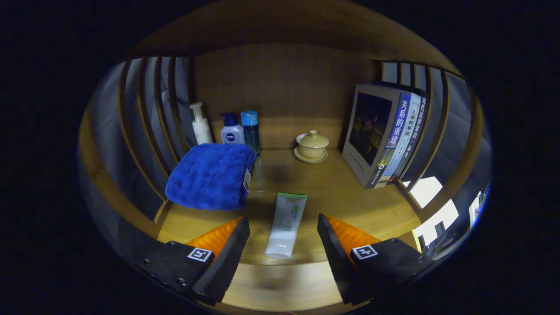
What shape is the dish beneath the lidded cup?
Round
camera distance: the spot near (341, 197) less than the white pump bottle near (200, 124)?
Yes.
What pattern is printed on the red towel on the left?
The towel is plain blue, not red
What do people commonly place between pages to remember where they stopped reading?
A bookmark
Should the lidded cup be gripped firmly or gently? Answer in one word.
Gently
